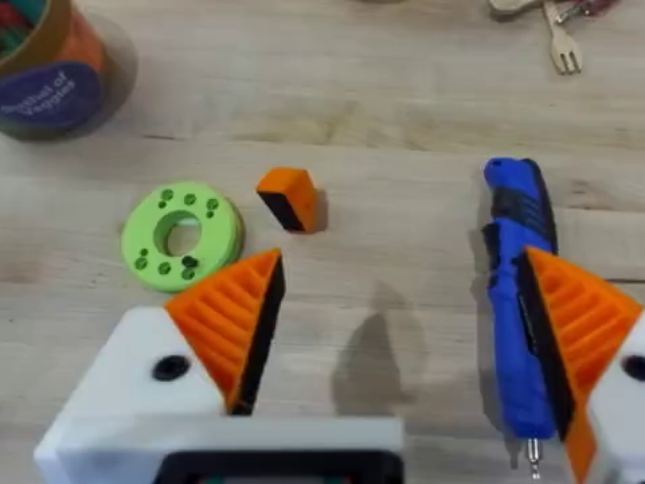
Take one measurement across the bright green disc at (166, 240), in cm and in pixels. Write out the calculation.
True size ≈ 8.9 cm
Edge pixels: (127, 263), (231, 204)
Apparent size = √((231 - 127)² + (263 - 204)²) = 120 px
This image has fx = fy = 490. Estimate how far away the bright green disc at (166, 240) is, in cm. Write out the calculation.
Distance from the camera = focal length · true size / apparent size = 490 · 8.9 / 120 = 36.3 cm
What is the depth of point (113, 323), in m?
0.380
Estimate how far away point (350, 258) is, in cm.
39.2
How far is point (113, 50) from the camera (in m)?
0.461
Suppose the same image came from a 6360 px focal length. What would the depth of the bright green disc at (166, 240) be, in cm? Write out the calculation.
Distance from the camera = focal length · true size / apparent size = 6360 · 8.9 / 120 = 471.7 cm
